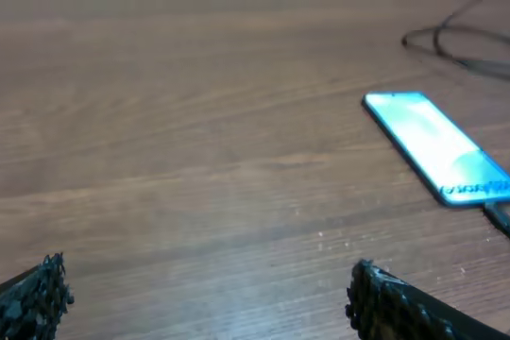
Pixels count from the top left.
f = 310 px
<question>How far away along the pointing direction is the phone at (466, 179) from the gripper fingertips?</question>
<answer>16.2 centimetres</answer>
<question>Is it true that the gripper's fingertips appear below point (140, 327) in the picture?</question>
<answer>no</answer>
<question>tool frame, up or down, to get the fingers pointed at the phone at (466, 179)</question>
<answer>down</answer>
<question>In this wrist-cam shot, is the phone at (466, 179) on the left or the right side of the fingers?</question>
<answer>right</answer>
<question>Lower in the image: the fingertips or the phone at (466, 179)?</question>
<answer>the fingertips</answer>
